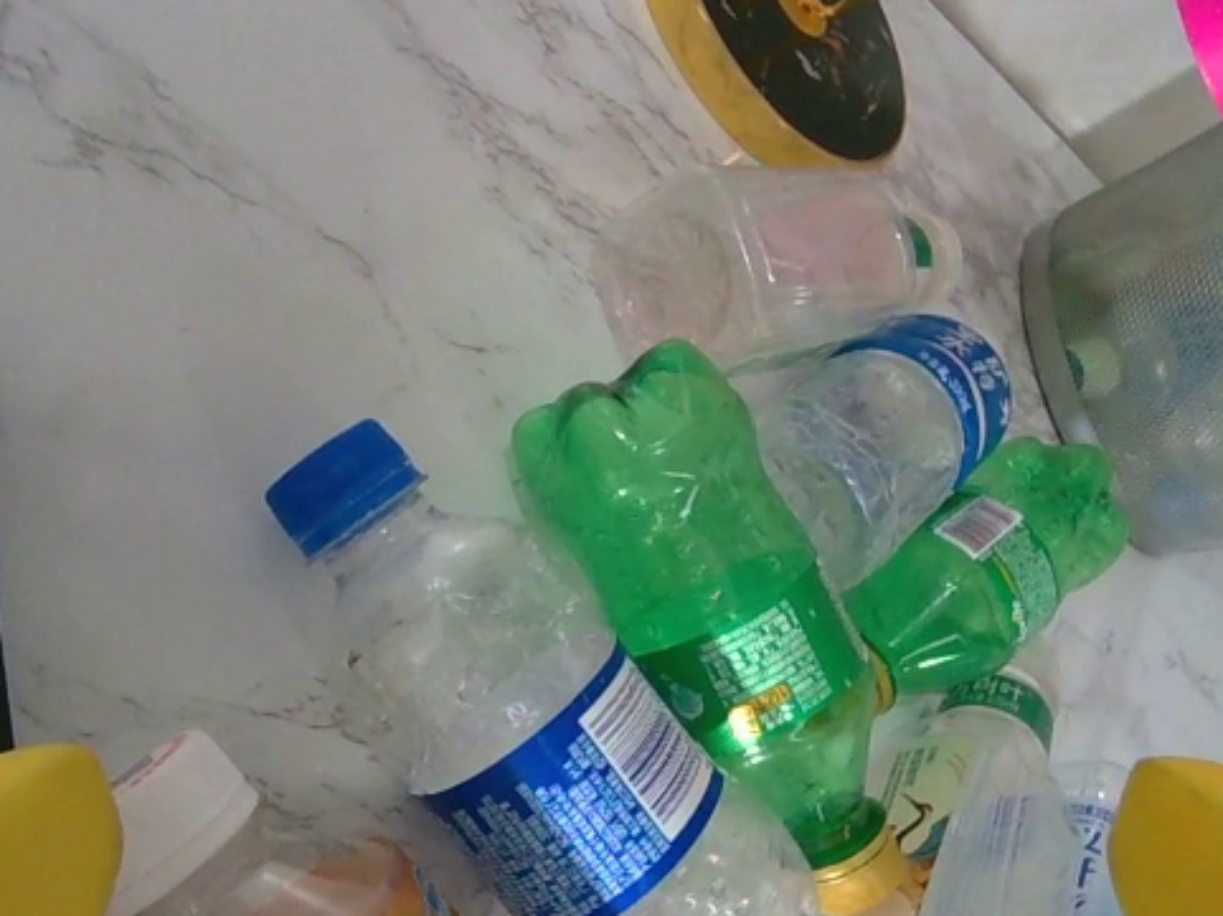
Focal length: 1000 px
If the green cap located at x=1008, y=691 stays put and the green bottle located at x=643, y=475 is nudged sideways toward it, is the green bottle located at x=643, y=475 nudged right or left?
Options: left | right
right
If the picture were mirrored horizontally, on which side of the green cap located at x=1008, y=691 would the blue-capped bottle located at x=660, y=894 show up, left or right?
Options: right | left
right
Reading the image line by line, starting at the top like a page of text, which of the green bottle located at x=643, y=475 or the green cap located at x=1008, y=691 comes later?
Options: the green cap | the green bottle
the green cap
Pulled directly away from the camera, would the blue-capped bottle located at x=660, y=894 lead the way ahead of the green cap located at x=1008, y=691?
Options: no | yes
no
